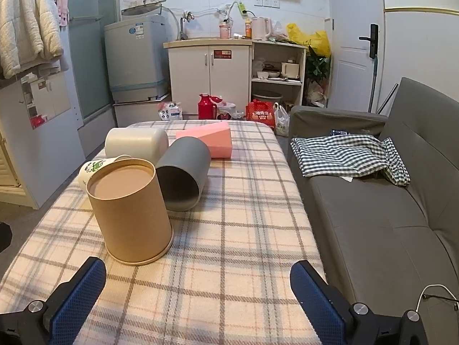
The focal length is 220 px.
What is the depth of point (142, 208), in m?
0.200
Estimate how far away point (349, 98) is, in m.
1.345
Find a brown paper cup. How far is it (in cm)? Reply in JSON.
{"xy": [130, 210], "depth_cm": 19.5}
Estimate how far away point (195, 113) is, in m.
1.948
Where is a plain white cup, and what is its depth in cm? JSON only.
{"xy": [137, 141], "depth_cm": 35.6}
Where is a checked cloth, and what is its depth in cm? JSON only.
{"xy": [349, 155], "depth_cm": 73.8}
